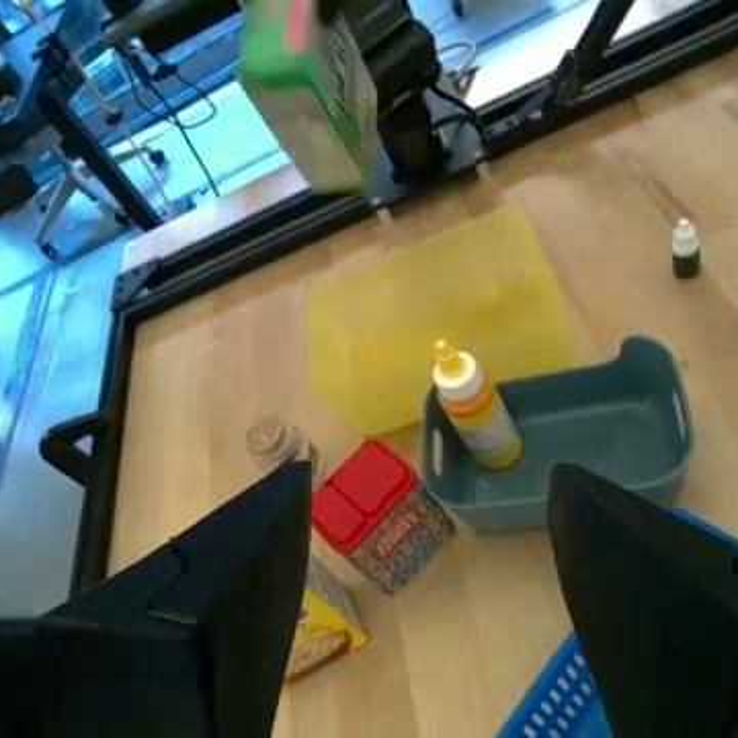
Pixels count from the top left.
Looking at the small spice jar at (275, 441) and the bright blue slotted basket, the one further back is the small spice jar.
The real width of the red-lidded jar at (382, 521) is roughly 6.1 cm.
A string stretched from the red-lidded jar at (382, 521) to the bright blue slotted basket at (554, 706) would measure 13.0 cm.
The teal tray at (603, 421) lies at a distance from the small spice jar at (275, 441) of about 22.8 cm.
